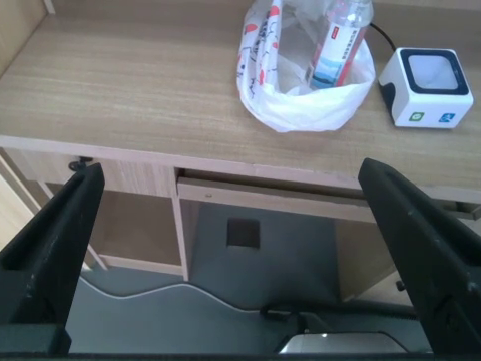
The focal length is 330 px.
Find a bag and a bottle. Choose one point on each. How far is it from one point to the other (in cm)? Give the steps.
Bag: pixel (292, 108), depth ≈ 43.6 cm
Bottle: pixel (347, 16), depth ≈ 39.7 cm
Offset in the image plane ≈ 11.7 cm
Depth offset = 43.6 − 39.7 = 3.9 cm
Distance = √(offset in the image plane² + depth offset²) = √(11.7² + 3.9²) = 12.3 cm
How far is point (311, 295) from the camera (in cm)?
106.5
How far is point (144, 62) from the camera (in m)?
0.583
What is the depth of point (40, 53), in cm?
59.2
